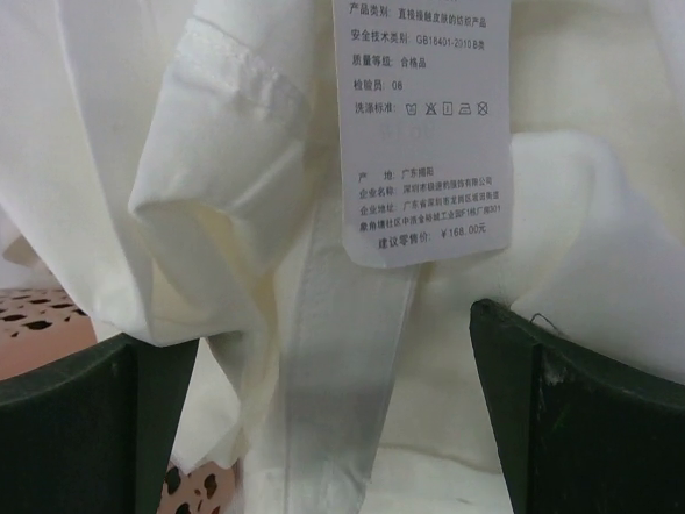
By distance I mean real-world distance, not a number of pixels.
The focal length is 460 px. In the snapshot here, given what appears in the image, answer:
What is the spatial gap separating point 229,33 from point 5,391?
3.04 inches

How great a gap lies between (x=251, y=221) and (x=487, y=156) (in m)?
0.07

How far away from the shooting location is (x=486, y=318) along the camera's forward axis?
13.4 centimetres

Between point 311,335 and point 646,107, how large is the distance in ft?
0.38

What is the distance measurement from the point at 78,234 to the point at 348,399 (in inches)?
3.48

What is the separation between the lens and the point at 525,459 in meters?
0.11

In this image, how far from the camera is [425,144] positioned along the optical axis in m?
0.11

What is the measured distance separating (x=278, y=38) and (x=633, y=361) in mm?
107

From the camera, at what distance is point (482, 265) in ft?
0.45

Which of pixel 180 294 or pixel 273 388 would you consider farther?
pixel 273 388

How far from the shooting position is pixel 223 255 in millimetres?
112

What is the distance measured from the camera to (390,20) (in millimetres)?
104

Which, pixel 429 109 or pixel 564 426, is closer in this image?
pixel 564 426

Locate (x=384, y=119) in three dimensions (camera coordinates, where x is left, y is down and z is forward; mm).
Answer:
(-10, -32, 108)

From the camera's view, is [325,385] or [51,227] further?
[325,385]

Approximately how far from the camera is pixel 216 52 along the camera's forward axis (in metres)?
0.09

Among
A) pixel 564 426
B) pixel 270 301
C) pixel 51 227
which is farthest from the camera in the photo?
pixel 270 301

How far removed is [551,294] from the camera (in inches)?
4.63

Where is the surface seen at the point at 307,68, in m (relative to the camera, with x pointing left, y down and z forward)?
(0.008, -0.041, 0.098)

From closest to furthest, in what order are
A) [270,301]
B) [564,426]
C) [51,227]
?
[564,426]
[51,227]
[270,301]

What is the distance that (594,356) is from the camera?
0.315 feet

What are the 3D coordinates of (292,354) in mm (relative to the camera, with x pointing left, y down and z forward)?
(14, 28, 131)
